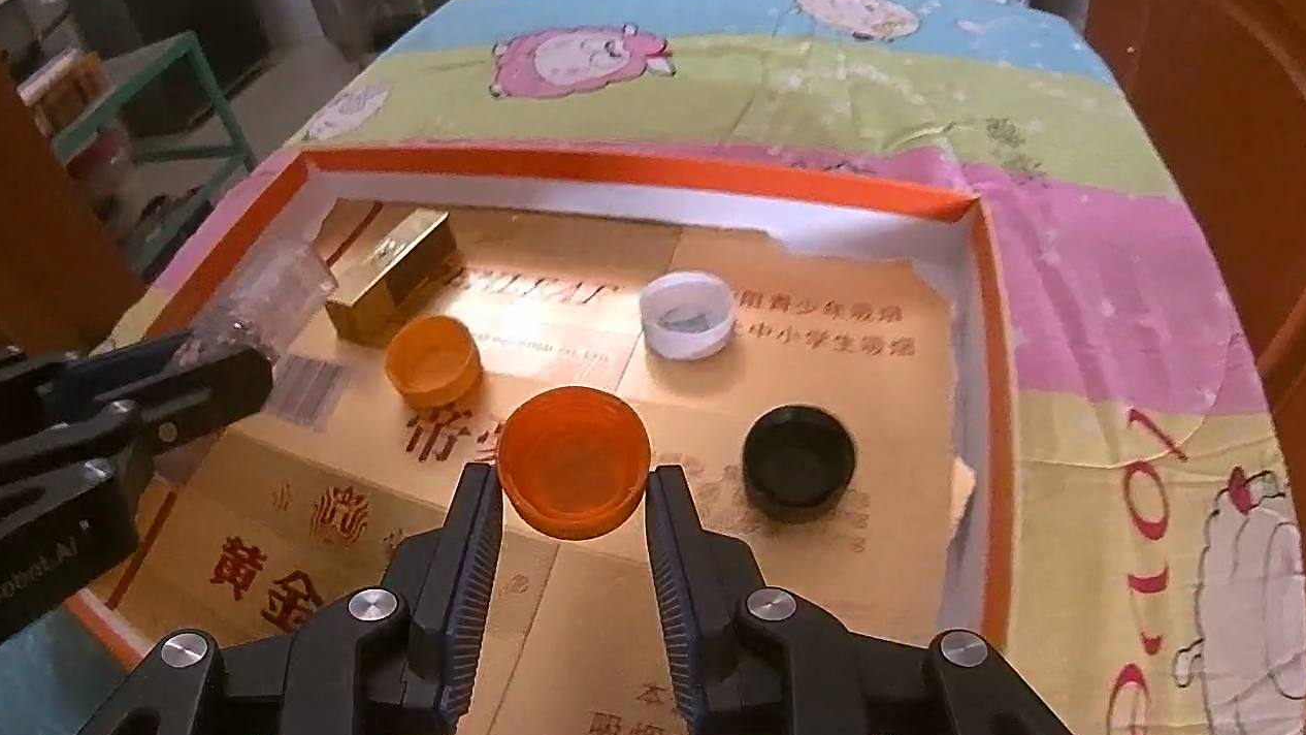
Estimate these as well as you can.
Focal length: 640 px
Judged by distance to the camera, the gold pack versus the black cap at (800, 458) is farther.
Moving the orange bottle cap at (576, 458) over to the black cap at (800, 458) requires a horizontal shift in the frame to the right.
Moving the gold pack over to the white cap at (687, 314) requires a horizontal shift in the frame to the right.
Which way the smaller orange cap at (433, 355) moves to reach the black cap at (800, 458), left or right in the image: right.
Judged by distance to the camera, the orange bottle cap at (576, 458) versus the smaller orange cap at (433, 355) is closer.
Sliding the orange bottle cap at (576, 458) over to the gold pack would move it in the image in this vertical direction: up.
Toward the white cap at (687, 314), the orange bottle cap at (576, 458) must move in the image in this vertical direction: up.
